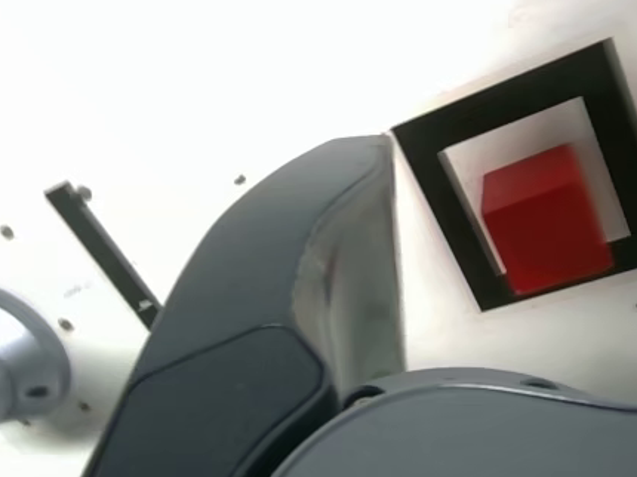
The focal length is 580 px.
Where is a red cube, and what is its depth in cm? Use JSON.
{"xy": [545, 231], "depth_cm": 22.4}
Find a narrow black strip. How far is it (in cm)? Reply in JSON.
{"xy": [65, 200], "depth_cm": 30.9}
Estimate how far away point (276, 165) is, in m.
0.276
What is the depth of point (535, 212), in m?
0.221
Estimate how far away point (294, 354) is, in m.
0.072
